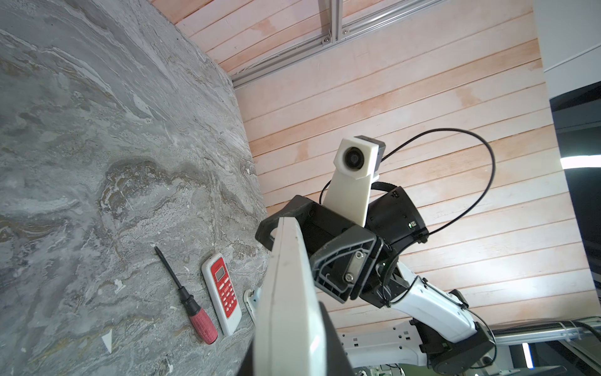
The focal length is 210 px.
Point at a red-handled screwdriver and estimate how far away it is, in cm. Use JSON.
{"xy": [201, 321], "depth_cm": 31.4}
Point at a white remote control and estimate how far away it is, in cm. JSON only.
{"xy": [216, 273], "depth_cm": 37.5}
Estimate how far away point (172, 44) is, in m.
0.442
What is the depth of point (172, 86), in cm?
40.9
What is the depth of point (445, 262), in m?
0.726
